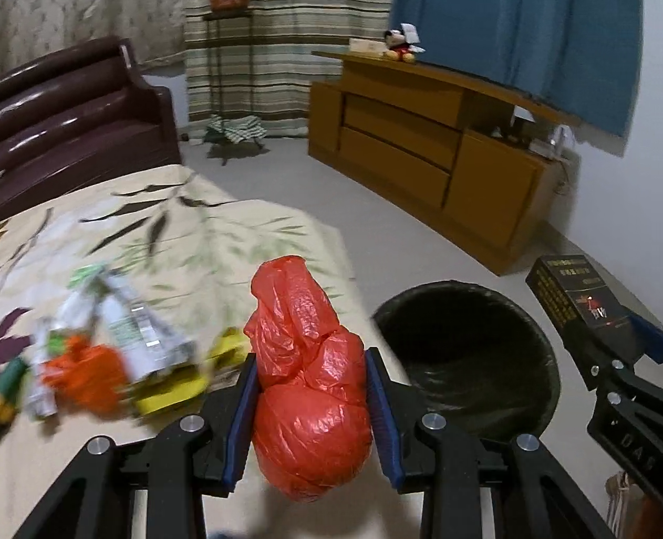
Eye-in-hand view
Between the red bag near (310, 402) and the surface at (463, 44), which is at greater depth?
Answer:
surface at (463, 44)
Between the surface at (440, 394) and the surface at (71, 485), which is at greater depth?
Answer:
surface at (440, 394)
Between the surface at (197, 405) and the surface at (418, 426), which is at greater depth?
Answer:
surface at (197, 405)
Between the surface at (482, 457) and the surface at (152, 137), which is at greater depth?
Answer:
surface at (152, 137)
